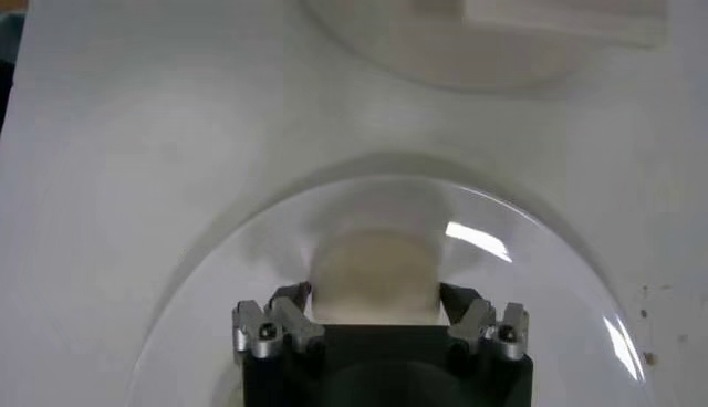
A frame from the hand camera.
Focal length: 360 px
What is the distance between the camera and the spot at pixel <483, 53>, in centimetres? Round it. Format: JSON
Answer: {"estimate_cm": 25}
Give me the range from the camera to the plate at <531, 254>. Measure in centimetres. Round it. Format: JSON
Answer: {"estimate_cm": 23}
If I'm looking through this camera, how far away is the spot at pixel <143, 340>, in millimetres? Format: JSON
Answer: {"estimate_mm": 227}
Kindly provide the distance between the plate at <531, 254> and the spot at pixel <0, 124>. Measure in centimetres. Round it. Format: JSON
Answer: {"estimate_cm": 36}
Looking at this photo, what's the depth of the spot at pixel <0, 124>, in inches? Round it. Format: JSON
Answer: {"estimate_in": 10}
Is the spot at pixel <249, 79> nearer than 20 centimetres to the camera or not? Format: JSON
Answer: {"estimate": false}
